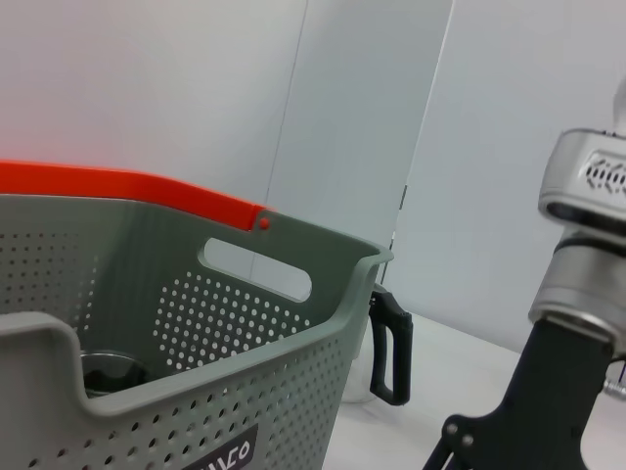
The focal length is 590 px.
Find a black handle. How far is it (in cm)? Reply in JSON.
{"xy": [385, 312], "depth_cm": 58.4}
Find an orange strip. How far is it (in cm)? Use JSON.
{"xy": [21, 178], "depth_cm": 42.8}
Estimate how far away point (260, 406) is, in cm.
29.7
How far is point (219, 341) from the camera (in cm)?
49.9
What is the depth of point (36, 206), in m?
0.44
